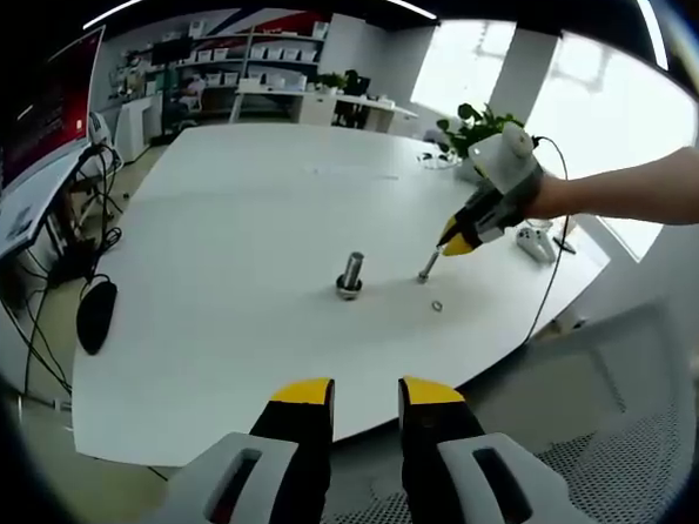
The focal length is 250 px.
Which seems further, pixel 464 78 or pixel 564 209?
pixel 464 78

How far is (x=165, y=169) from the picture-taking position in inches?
21.25

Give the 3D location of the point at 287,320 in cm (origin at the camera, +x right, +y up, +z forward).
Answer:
(-7.9, -7.3, 30.2)

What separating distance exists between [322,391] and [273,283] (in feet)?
0.870

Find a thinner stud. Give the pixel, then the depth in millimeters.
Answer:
[429, 266], 389 millimeters

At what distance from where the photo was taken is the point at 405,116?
300.3 cm

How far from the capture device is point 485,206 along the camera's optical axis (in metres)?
0.308

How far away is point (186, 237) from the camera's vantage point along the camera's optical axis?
14.46 inches

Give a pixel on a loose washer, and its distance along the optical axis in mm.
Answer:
[437,304], 375 mm

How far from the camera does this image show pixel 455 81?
3.359 metres

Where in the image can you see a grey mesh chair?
(629, 452)

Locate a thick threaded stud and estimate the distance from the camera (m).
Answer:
[349, 273], 0.327 m

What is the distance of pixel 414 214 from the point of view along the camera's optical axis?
583mm

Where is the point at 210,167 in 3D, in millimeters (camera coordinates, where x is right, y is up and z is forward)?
(-386, 263, 579)

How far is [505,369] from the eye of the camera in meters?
0.301

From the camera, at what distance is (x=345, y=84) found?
127.33 inches

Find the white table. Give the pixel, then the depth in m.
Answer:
(229, 217), 0.431 m

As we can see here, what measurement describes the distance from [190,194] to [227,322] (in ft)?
1.191

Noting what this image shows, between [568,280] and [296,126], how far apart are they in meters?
1.260

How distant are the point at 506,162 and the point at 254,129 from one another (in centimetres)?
100.6

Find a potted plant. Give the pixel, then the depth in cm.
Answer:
(478,128), 82.4 cm

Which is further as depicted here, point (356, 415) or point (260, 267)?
point (260, 267)
